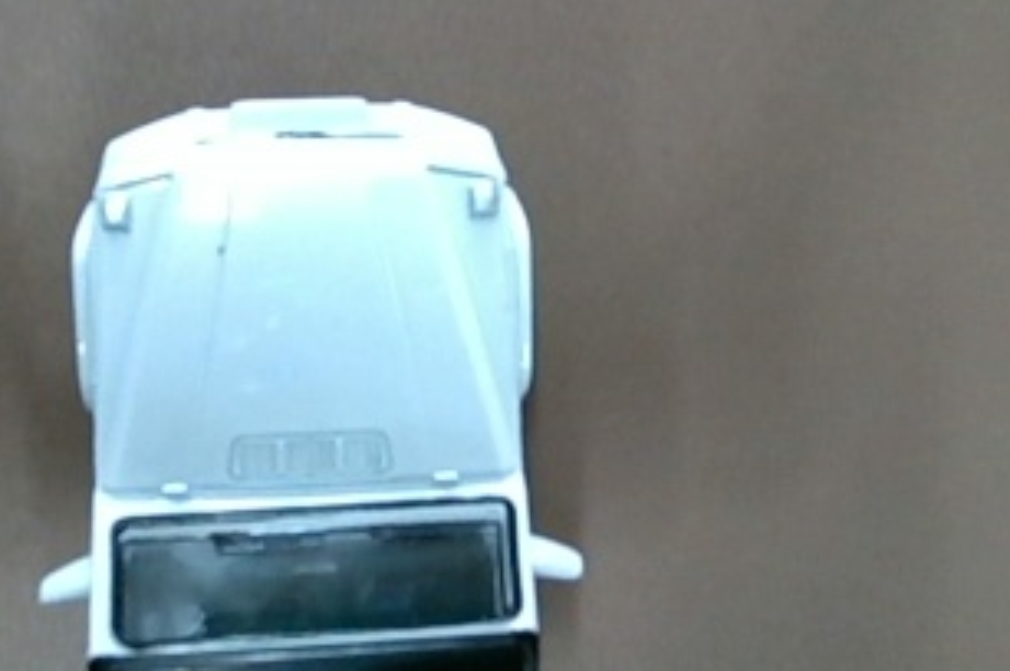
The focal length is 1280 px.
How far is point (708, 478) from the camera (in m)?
0.175
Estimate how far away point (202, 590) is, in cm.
13.0
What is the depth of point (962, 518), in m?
0.179
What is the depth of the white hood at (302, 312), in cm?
14.2
